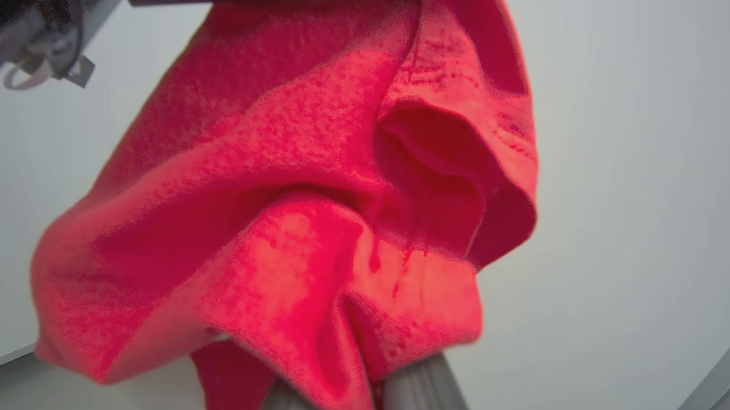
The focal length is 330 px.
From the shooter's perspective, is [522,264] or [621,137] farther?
[522,264]

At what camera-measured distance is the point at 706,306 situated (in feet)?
1.479

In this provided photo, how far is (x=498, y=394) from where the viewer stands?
605 millimetres

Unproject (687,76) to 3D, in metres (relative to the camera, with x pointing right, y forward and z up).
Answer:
(0.416, 0.426, 0.167)

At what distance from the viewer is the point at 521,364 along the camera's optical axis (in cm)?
58.0

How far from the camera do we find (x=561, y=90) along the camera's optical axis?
495 mm

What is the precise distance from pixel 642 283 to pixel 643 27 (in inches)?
14.03

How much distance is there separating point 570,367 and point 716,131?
40.5cm

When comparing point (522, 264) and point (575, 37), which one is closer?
point (575, 37)

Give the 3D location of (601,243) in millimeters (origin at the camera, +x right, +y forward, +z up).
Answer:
(362, 504, -58)

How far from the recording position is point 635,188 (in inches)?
18.71

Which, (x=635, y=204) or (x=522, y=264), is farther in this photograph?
(x=522, y=264)

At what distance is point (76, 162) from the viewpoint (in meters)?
0.499

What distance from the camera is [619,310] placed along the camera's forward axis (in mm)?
502

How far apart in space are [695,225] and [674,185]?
6.4 cm

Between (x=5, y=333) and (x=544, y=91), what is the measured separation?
3.058 ft

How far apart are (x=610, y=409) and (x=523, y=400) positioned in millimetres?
135

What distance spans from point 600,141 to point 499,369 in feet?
1.395

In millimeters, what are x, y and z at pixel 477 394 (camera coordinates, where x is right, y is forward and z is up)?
(221, 624, -372)

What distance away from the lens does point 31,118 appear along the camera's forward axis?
0.462 meters

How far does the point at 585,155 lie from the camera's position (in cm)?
49.7
